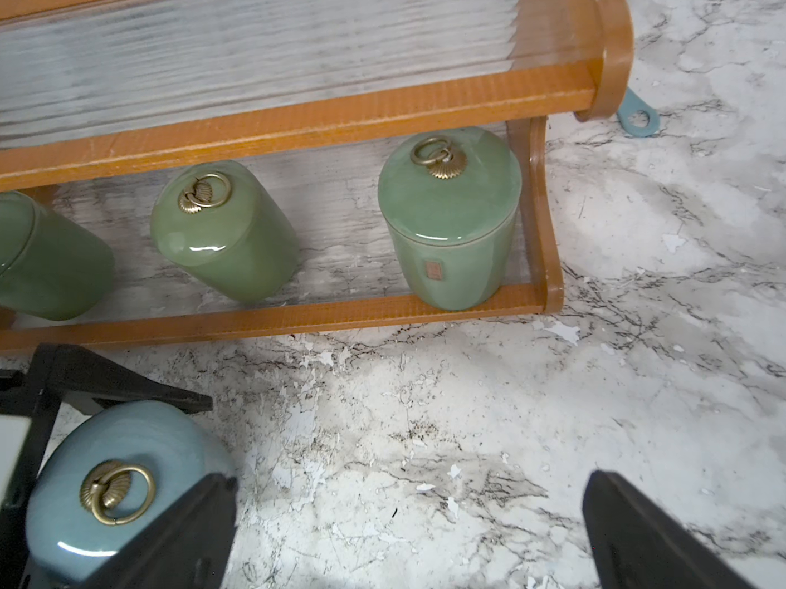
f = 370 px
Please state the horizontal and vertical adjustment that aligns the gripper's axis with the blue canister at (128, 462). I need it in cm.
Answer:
Left 14 cm; down 7 cm.
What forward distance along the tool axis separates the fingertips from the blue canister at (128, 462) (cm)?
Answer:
~7 cm.
